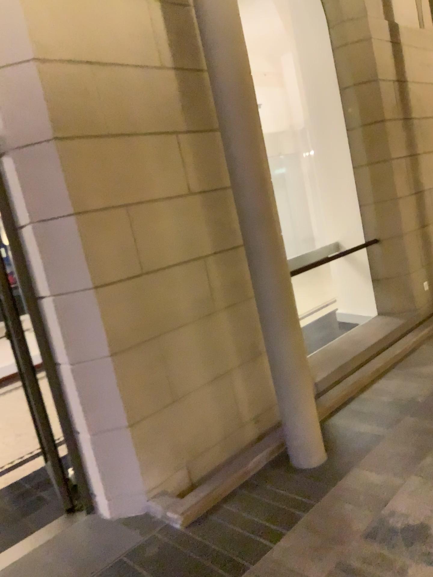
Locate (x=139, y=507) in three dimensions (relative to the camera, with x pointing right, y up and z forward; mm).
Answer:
(-424, -1263, 2715)

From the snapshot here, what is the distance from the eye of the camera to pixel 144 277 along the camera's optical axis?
9.22 feet

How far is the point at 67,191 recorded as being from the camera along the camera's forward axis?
98.3 inches

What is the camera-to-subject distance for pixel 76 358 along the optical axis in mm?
2633

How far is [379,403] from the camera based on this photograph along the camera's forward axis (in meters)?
3.39

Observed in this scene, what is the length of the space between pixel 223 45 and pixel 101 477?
2.45 m

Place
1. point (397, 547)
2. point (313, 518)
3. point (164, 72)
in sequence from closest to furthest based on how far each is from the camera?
point (397, 547) → point (313, 518) → point (164, 72)

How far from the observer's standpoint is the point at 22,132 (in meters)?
2.46

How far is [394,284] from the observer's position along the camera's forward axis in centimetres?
500

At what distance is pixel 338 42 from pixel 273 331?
3407mm

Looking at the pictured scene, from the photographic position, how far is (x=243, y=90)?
2572mm

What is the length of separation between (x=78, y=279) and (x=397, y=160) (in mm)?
3631

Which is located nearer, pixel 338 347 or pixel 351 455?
pixel 351 455

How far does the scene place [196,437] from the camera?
9.89 ft

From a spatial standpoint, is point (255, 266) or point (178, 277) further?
point (178, 277)

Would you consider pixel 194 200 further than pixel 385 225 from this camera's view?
No

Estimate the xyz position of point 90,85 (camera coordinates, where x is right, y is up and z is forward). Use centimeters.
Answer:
(-67, 106, 260)

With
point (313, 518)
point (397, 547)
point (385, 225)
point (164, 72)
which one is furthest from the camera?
point (385, 225)

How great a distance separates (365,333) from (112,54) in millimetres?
3338

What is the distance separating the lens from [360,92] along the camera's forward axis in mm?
4777

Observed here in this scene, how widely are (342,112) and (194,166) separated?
2511 mm

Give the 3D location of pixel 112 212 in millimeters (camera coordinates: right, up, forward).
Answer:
(-568, 390, 2680)

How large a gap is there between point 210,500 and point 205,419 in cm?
54
